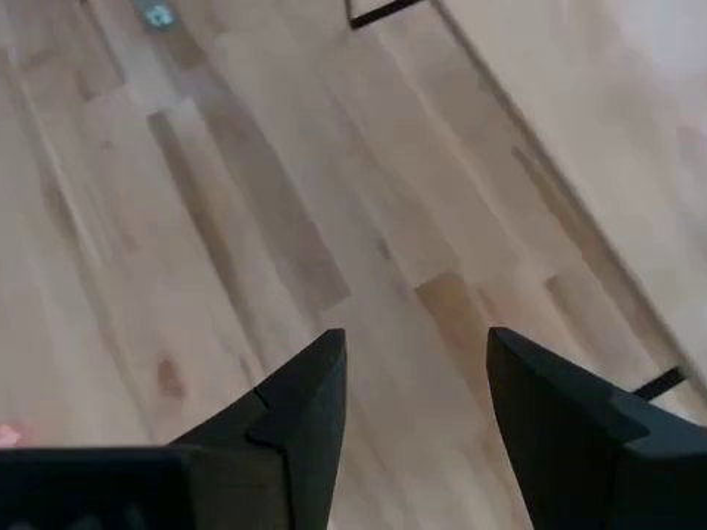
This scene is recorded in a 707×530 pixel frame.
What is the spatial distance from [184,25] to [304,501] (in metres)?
0.483

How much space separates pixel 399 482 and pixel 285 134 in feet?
0.962

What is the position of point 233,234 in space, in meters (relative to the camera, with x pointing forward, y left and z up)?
(0.392, 0.097, 0.024)

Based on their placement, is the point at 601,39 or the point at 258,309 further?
the point at 258,309

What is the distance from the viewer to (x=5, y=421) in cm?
36.2

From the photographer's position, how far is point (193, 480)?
0.037m

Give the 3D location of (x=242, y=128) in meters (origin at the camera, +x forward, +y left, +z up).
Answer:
(0.417, 0.096, 0.118)

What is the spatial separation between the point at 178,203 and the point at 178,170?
3.1 centimetres

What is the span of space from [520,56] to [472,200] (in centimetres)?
14.7

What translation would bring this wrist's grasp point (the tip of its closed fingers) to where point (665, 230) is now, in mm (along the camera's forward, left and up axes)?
(117, -137, 36)

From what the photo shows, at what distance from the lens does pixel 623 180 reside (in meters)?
0.233

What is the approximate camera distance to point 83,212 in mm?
404

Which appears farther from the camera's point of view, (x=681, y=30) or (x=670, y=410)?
(x=670, y=410)

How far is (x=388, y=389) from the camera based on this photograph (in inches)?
13.98

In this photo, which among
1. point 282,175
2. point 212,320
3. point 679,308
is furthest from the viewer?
point 282,175

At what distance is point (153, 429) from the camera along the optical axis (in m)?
0.356

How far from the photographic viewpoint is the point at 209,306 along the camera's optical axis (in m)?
0.377

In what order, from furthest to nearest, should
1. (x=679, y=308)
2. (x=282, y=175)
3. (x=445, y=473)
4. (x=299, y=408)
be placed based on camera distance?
(x=282, y=175) → (x=445, y=473) → (x=679, y=308) → (x=299, y=408)

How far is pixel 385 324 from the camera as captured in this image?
1.205 ft

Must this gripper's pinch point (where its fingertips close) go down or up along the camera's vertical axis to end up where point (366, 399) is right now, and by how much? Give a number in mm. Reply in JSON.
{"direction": "down", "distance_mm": 81}

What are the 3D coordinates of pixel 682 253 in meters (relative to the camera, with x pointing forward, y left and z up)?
(0.222, -0.161, 0.005)

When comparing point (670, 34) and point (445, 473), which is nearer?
point (670, 34)

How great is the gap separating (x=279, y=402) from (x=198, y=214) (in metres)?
0.353

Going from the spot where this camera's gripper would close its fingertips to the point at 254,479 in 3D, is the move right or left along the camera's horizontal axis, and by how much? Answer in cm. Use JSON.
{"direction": "left", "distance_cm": 2.7}

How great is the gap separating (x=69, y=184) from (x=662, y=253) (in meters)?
0.436

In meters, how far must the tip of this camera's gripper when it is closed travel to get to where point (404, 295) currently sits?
0.265

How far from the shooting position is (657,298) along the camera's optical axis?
0.218 metres
